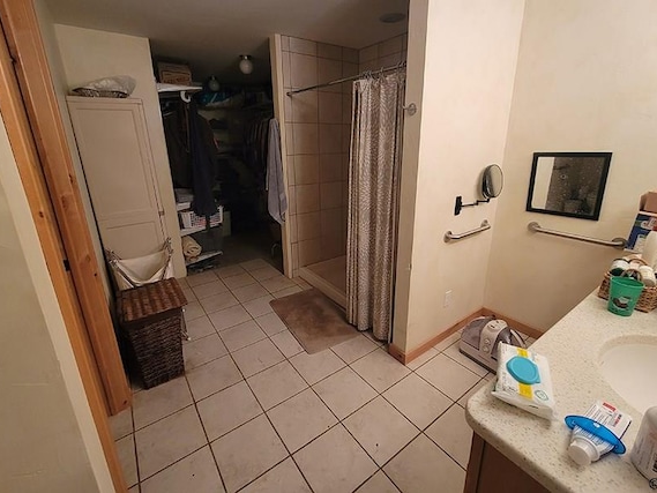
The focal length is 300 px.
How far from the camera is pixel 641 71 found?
4.73 ft

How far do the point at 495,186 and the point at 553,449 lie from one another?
1700 mm

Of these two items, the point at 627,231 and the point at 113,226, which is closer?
the point at 627,231

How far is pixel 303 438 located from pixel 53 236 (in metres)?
1.37

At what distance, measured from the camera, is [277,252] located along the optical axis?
3863 mm

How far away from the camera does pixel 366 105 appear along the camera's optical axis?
6.05ft

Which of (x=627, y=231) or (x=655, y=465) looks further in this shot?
(x=627, y=231)

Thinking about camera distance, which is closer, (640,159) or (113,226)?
(640,159)

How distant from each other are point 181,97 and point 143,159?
0.74m

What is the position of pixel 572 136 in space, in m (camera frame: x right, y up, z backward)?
(1.43, 0.65, -1.71)

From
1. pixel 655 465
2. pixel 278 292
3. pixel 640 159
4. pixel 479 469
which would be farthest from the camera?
pixel 278 292

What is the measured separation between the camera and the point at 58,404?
2.31 ft

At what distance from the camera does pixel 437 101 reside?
151cm

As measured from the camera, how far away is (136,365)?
179 centimetres

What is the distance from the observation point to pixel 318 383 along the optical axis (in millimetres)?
1800

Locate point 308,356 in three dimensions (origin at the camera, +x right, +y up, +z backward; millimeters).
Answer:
(-132, -750, -2033)

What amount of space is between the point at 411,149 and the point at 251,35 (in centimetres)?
188

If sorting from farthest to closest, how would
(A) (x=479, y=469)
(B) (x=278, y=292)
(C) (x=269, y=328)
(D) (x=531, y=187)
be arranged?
(B) (x=278, y=292)
(C) (x=269, y=328)
(D) (x=531, y=187)
(A) (x=479, y=469)

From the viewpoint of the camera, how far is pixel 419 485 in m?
1.25

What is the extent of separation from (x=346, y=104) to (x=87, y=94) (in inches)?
86.7

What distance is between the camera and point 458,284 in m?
2.11

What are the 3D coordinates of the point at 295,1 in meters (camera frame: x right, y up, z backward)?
(-0.21, 1.57, -1.91)

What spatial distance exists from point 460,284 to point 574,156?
1.03m
